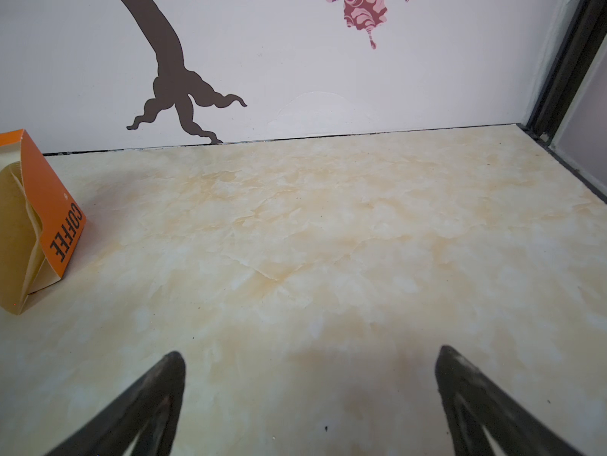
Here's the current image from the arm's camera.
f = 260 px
Input: How far am I from the orange filter box near column 19, row 217, measured at the fingertips, in inches?
Output: 12.1
